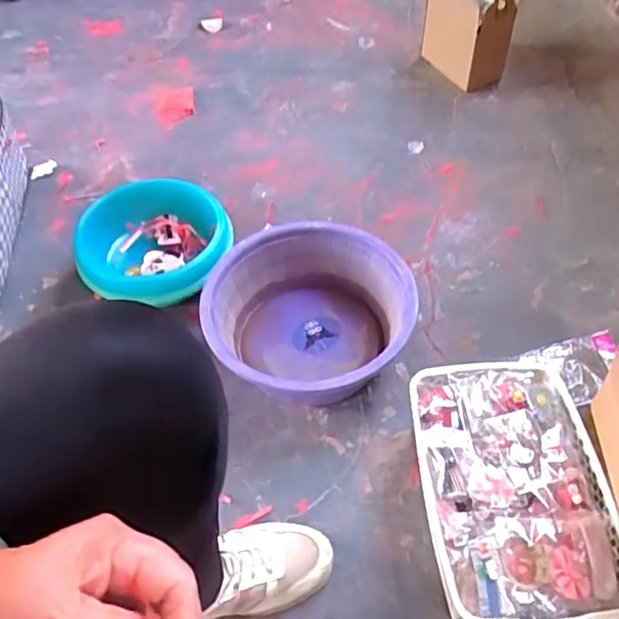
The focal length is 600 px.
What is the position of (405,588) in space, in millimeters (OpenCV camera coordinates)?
(108, 316, 674)

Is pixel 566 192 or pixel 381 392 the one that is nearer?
pixel 381 392

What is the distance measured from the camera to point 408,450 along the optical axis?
0.791 metres

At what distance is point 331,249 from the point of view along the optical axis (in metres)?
0.922

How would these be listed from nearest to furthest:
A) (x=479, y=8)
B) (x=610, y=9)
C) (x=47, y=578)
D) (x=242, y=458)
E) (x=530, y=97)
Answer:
(x=47, y=578) → (x=242, y=458) → (x=479, y=8) → (x=530, y=97) → (x=610, y=9)

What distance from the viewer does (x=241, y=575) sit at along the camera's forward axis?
63.4cm

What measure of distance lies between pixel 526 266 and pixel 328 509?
51.5 centimetres

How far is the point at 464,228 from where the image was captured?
103.6 centimetres

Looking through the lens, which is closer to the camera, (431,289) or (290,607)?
(290,607)

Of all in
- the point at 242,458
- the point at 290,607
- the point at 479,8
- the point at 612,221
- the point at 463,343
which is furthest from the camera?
the point at 479,8

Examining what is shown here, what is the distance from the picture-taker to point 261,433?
2.682 feet

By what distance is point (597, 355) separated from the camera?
84.9 centimetres

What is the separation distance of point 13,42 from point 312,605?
1.854m

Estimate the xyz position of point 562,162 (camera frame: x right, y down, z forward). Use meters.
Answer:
(0.474, -0.275, 1.118)

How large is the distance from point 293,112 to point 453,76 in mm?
347

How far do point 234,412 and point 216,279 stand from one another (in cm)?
19.0

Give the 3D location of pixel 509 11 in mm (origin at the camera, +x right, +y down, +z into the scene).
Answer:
(391, -582, 1165)

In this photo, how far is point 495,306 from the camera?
93.5 cm

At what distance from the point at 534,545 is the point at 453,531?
3.23 inches

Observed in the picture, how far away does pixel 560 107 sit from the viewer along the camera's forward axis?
1214 mm

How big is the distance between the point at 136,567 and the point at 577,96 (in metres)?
1.286

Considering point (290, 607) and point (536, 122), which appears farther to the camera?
point (536, 122)

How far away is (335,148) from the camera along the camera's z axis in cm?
118.0
